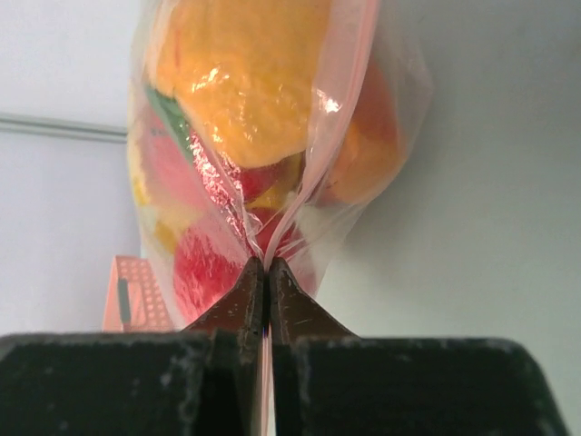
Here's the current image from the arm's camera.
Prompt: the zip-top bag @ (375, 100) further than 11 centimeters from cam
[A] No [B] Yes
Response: [B] Yes

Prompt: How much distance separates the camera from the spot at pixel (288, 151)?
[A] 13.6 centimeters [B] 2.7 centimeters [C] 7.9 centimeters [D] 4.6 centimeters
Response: [A] 13.6 centimeters

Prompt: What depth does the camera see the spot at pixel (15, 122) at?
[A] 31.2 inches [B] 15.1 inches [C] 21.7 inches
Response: [A] 31.2 inches

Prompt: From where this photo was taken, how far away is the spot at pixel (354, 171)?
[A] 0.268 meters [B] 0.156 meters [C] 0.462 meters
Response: [B] 0.156 meters

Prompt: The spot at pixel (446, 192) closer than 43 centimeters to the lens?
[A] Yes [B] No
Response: [A] Yes

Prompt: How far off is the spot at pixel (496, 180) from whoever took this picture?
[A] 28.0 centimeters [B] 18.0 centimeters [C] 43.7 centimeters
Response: [B] 18.0 centimeters

